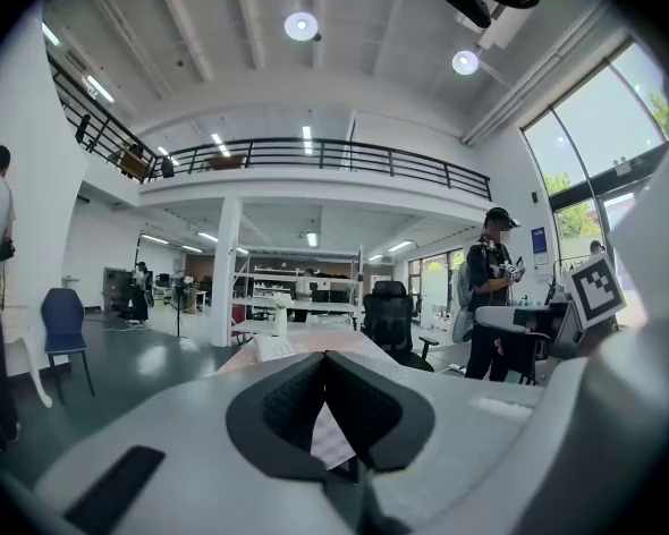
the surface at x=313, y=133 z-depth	16.6 ft.
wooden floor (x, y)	Wooden floor not visible.
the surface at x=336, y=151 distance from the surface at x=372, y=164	2.5 ft.
